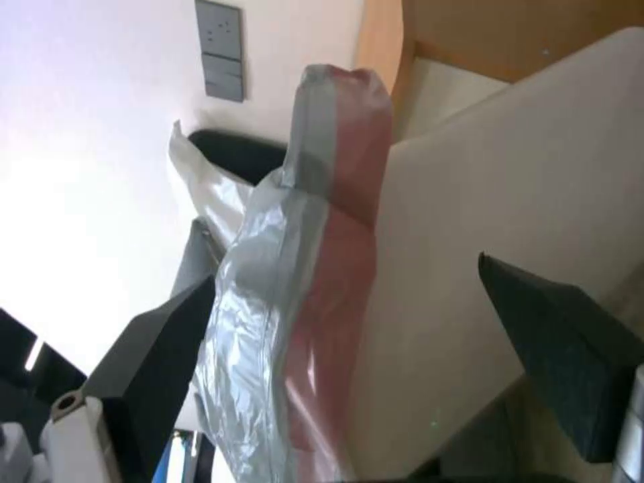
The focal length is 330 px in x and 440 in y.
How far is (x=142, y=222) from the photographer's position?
109.8 centimetres

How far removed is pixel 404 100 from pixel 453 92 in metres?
0.049

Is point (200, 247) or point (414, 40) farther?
point (200, 247)

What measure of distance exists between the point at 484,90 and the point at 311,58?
0.451 meters

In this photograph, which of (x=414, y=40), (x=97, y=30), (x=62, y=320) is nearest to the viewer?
(x=414, y=40)

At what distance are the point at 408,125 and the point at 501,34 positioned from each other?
115 mm

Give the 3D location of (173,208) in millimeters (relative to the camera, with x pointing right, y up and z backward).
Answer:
(-477, 74, -1037)

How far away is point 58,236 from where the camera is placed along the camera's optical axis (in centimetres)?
117.8

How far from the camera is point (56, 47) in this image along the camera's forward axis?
0.727 metres

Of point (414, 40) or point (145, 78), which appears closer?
point (414, 40)

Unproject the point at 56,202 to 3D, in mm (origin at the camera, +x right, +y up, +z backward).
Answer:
(-873, 90, -1058)

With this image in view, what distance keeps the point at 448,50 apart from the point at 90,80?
0.828 metres

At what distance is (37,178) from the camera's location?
3.262ft

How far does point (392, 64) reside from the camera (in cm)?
33.9

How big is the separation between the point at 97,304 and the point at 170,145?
41.93 inches

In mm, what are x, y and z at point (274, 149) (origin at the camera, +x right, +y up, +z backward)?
(-128, 178, -860)

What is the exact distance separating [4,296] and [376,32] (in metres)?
1.929

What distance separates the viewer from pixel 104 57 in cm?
73.4

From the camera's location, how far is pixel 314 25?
658 mm

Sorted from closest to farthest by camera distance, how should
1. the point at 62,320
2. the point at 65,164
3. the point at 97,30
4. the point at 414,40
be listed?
the point at 414,40
the point at 97,30
the point at 65,164
the point at 62,320

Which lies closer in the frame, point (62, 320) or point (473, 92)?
point (473, 92)

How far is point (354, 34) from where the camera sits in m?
0.662

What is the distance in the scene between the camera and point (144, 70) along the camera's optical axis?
751mm
